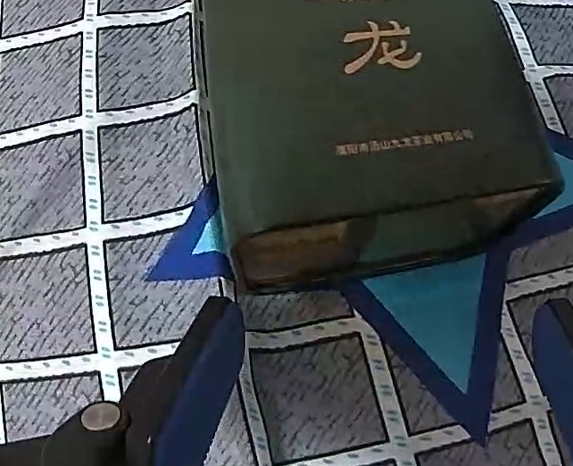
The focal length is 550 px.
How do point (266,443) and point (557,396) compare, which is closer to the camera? point (557,396)
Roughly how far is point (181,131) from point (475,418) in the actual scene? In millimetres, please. around 128 millimetres
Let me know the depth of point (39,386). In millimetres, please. around 152 millimetres
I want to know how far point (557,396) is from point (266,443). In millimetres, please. around 81 millimetres
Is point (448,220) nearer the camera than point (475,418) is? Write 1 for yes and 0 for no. 1
